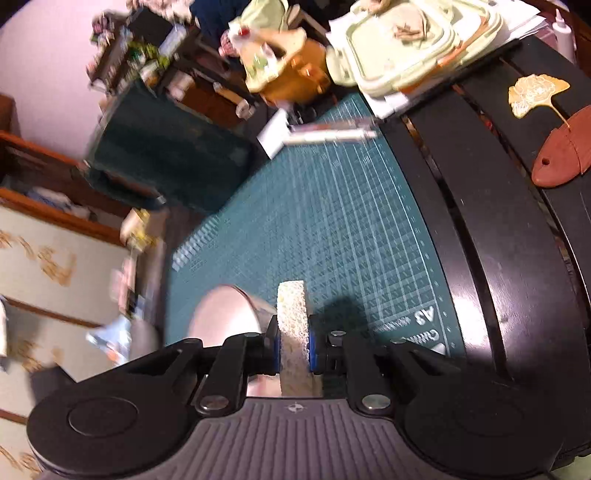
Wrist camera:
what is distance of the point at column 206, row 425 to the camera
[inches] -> 1.9 in
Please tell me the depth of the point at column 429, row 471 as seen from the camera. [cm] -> 3.3 cm
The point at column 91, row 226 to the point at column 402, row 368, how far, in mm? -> 2394 mm
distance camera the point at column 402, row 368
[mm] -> 70 mm
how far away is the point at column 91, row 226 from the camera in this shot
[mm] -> 1743 mm
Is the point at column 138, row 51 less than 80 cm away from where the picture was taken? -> no
